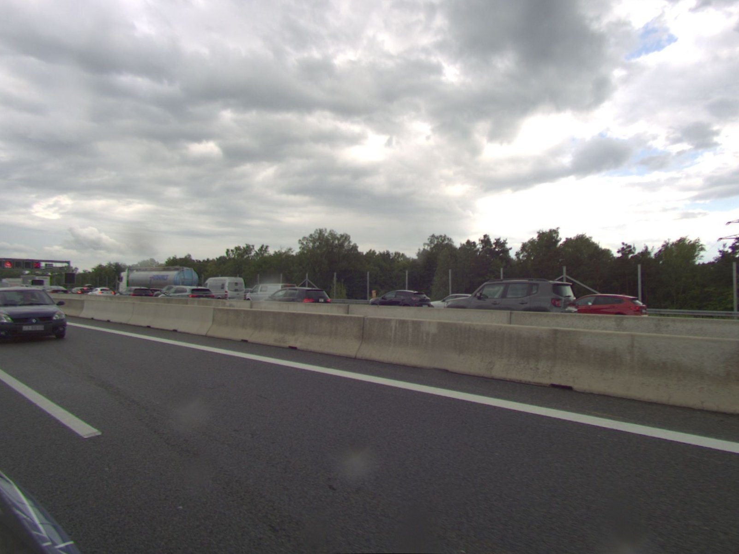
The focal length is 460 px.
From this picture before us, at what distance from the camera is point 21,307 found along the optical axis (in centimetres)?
1491

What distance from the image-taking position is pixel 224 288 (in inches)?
1645

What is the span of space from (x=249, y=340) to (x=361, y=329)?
3711 mm

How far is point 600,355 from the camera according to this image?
597 cm

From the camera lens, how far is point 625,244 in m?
59.5

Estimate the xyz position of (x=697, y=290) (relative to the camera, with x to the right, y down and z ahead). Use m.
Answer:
(40.61, 1.64, 55.01)

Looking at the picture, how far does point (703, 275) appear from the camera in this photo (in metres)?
57.6

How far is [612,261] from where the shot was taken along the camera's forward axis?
62442 millimetres

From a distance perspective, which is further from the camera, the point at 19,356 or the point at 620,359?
the point at 19,356

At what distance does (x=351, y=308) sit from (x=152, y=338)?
234 inches

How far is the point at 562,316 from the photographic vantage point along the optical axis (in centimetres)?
1056

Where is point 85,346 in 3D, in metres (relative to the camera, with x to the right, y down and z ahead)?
(-6.76, 1.62, 11.36)

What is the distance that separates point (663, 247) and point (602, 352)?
6536 centimetres

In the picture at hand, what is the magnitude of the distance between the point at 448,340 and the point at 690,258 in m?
62.9

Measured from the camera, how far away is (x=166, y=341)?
12480 mm

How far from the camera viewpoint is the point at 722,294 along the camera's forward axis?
51542 millimetres

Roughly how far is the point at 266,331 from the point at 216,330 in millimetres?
2267

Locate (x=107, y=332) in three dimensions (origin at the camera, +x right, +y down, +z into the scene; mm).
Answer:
(-8406, 1722, 15303)

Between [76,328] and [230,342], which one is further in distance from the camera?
[76,328]

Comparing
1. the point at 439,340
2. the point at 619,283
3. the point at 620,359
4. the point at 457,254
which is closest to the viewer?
the point at 620,359

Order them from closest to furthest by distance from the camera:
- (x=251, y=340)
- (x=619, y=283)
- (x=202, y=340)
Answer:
(x=251, y=340) < (x=202, y=340) < (x=619, y=283)

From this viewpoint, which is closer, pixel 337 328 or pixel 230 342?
pixel 337 328

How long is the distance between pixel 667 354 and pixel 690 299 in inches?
2481
